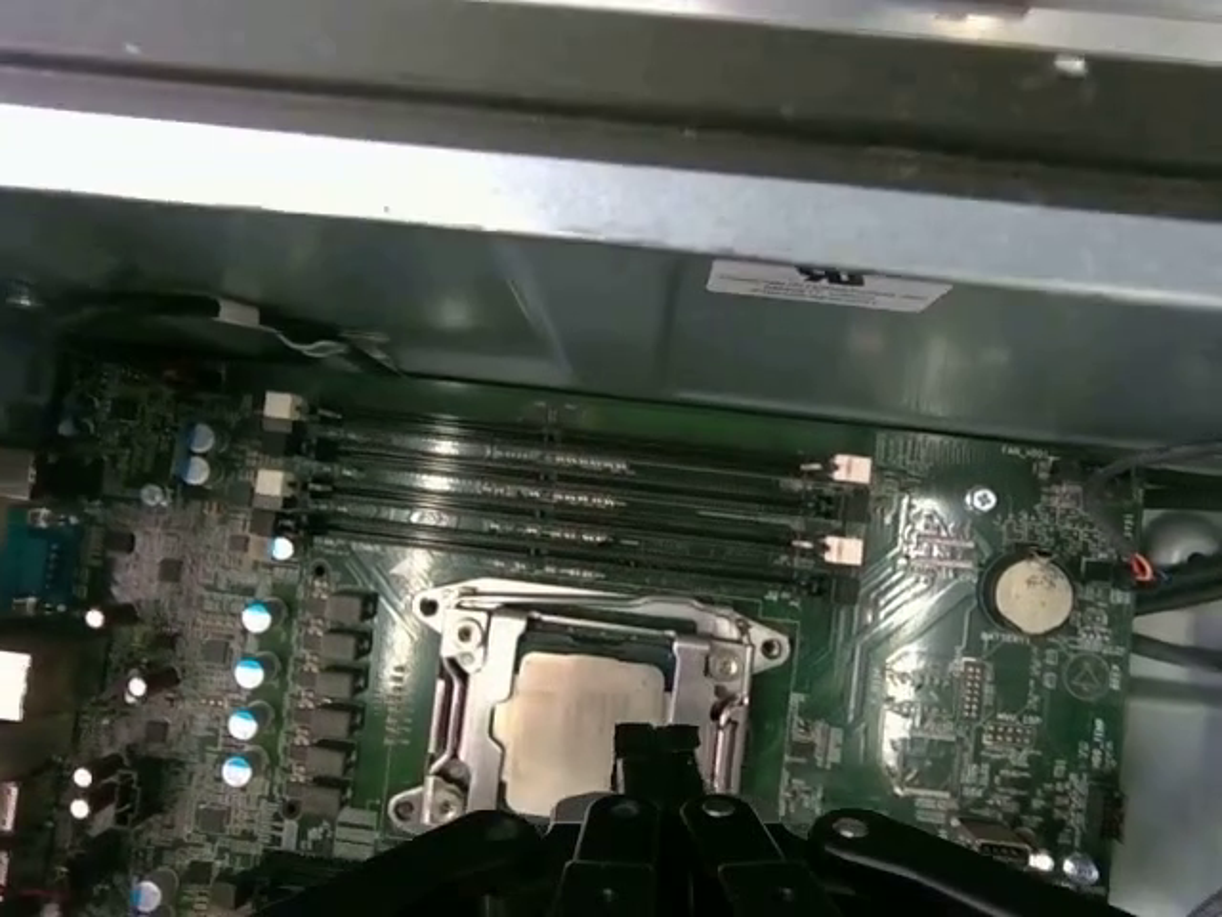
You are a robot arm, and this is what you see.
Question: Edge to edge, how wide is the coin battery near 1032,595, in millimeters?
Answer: That'd be about 23 mm.

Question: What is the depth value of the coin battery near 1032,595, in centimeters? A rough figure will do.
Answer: About 20 cm.

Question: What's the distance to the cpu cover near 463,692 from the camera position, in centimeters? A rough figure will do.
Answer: 20 cm, roughly.

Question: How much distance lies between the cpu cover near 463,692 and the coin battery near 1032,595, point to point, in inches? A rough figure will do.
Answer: Roughly 6 in.

